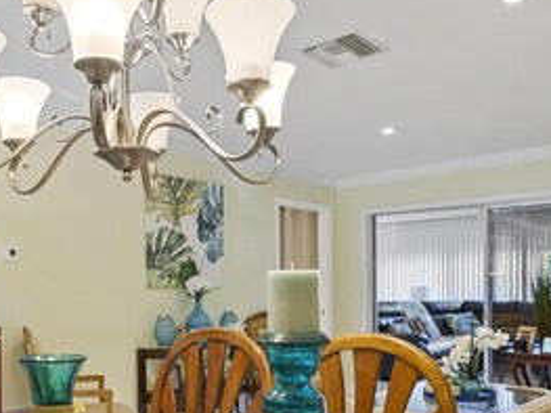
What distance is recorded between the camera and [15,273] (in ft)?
11.7

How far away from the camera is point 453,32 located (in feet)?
10.6

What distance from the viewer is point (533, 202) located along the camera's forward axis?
5964 millimetres

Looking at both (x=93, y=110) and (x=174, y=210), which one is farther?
(x=174, y=210)

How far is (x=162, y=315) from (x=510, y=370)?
3.37 meters

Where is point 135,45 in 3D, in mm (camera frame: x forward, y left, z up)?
(1661, 378, 416)

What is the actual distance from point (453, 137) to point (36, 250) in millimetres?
3388

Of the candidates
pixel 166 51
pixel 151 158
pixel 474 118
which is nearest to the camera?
pixel 151 158

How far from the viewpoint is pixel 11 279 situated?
139 inches

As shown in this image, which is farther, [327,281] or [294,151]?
[327,281]

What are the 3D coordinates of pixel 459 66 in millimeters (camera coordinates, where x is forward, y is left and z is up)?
(3717, -956, 727)

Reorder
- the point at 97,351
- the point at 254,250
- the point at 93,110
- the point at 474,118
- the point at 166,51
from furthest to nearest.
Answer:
1. the point at 254,250
2. the point at 474,118
3. the point at 97,351
4. the point at 166,51
5. the point at 93,110

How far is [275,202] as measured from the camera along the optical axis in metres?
6.08

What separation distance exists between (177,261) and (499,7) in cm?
280

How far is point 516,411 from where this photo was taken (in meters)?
3.57

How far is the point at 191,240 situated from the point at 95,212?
103 centimetres

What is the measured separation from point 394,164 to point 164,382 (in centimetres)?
486

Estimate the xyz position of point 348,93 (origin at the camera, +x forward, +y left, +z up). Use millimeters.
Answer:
(4072, -412, 667)

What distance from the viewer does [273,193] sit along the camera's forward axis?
239 inches

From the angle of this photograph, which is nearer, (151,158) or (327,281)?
(151,158)

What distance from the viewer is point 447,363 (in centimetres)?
422

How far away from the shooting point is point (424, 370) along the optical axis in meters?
1.36

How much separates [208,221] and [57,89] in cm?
195
